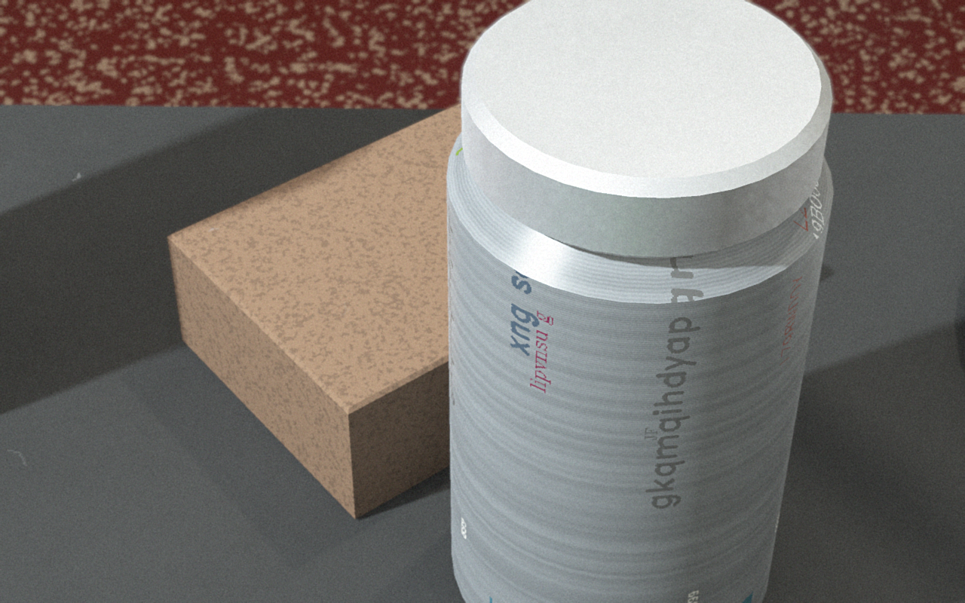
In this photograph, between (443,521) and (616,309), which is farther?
(443,521)

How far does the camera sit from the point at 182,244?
0.380 metres

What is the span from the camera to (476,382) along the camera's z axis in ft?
0.974

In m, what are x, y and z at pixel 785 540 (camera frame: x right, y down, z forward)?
(0.061, 0.048, 0.361)

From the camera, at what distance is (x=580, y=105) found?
26.9 centimetres

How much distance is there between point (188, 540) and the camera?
1.183 ft

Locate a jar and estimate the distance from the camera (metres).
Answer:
(630,298), 0.266 metres

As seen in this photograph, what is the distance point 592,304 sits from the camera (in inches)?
10.55

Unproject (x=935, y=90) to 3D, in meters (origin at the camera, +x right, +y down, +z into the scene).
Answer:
(0.493, -0.230, 1.957)

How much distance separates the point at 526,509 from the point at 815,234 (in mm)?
69

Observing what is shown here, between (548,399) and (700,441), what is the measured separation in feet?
0.084

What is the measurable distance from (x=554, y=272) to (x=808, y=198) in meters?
0.043

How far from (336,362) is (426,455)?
0.030 m

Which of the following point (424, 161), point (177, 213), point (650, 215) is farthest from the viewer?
point (177, 213)

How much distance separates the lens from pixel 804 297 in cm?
28.4

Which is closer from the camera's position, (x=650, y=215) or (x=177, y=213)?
(x=650, y=215)

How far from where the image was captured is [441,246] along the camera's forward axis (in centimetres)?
37.9

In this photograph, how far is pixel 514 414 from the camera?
0.958 feet
